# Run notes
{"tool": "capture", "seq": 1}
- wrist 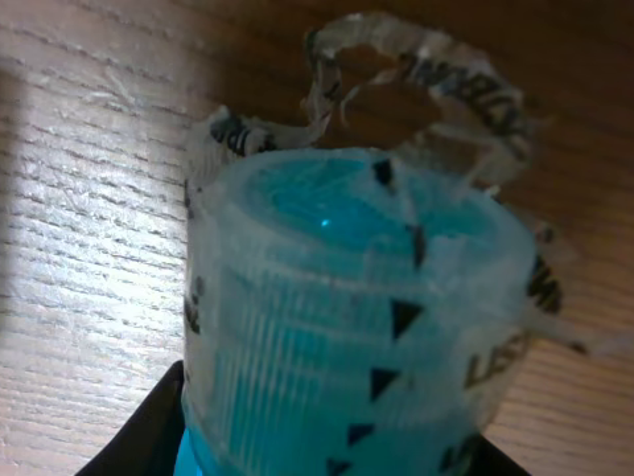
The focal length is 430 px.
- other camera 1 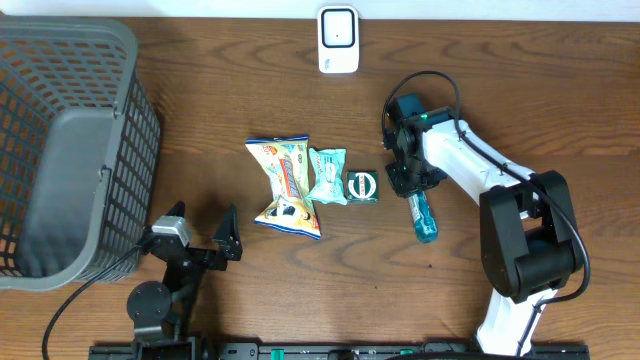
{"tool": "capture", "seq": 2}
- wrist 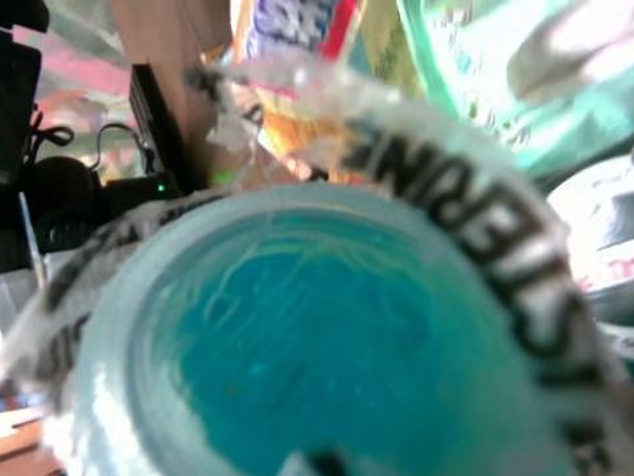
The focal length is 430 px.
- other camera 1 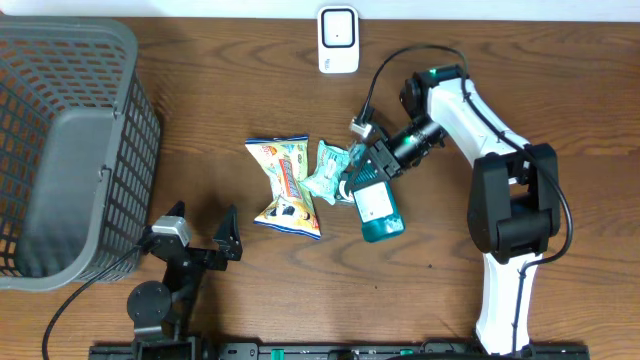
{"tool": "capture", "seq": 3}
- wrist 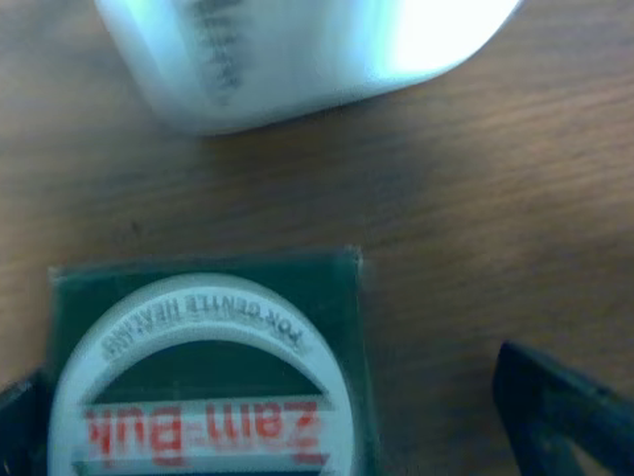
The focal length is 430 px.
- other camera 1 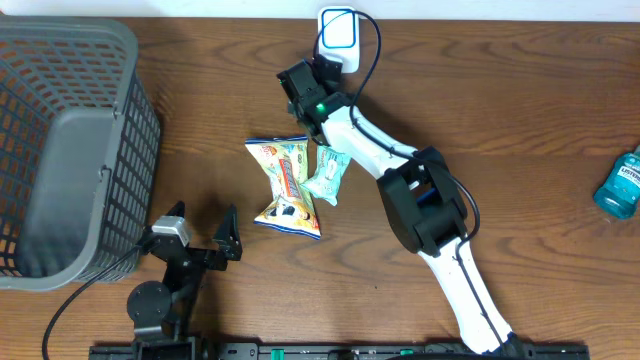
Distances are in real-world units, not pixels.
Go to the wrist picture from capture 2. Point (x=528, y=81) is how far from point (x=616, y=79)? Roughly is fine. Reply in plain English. Estimated: 2 centimetres.
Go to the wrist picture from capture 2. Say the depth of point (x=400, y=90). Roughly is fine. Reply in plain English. 17 centimetres, roughly.
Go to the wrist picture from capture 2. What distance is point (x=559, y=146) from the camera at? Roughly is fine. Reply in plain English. It's about 13 centimetres away.
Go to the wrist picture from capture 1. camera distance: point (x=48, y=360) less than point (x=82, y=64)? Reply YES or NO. NO.
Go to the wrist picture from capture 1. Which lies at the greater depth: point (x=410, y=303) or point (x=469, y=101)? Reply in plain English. Point (x=469, y=101), it's more distant.
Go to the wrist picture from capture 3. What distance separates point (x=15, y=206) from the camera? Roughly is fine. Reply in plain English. I'd say 11 centimetres.
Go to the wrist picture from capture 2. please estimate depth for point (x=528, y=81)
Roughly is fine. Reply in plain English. About 13 centimetres.
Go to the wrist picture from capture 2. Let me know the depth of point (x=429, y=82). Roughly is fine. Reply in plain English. 16 centimetres or so.
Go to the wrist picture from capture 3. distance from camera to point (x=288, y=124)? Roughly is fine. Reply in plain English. Point (x=288, y=124) sits about 12 centimetres away.
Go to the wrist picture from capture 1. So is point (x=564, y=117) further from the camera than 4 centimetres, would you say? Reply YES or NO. YES.
